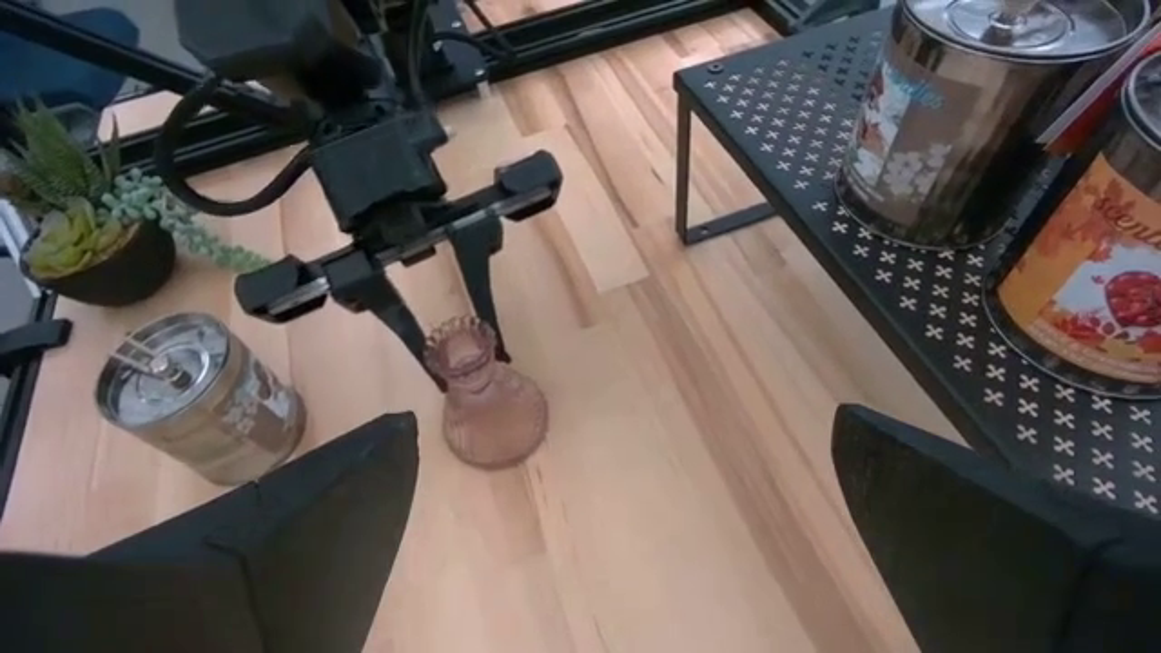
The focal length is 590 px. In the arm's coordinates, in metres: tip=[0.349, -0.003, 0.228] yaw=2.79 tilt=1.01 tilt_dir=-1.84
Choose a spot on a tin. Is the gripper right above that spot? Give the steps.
Tin: pixel (187, 389)
Spot straight below the gripper: (655, 646)
Error right in the picture ≈ -0.246 m
Error up in the picture ≈ 0.114 m
Picture right, in the arm's axes = (cos(yaw), sin(yaw)) = (cos(2.79), sin(2.79)) = (-0.939, 0.344)
Picture up, in the arm's axes = (-sin(yaw), cos(yaw)) = (-0.344, -0.939)
Move = error right × picture right + error up × picture up = -0.246 × (-0.939, 0.344) + 0.114 × (-0.344, -0.939) = (0.192, -0.192) m
Goal = tip + move = (0.349, -0.003) + (0.192, -0.192) = (0.541, -0.195) m
Distance to move = √(0.192² + (-0.192)²) = 0.272 m
Lined up (within 0.02 m)? 0.272 ≥ 0.02, so no
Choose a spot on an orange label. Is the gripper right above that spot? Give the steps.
Orange label: pixel (1082, 282)
Spot straight below the gripper: (655, 646)
Error right in the picture ≈ 0.148 m
Error up in the picture ≈ 0.077 m
Picture right, in the arm's axes = (cos(yaw), sin(yaw)) = (cos(2.79), sin(2.79)) = (-0.939, 0.344)
Picture up, in the arm's axes = (-sin(yaw), cos(yaw)) = (-0.344, -0.939)
Move = error right × picture right + error up × picture up = 0.148 × (-0.939, 0.344) + 0.077 × (-0.344, -0.939) = (-0.165, -0.021) m
Goal = tip + move = (0.349, -0.003) + (-0.165, -0.021) = (0.184, -0.024) m
Distance to move = √((-0.165)² + (-0.021)²) = 0.166 m
Lined up (within 0.02 m)? 0.166 ≥ 0.02, so no
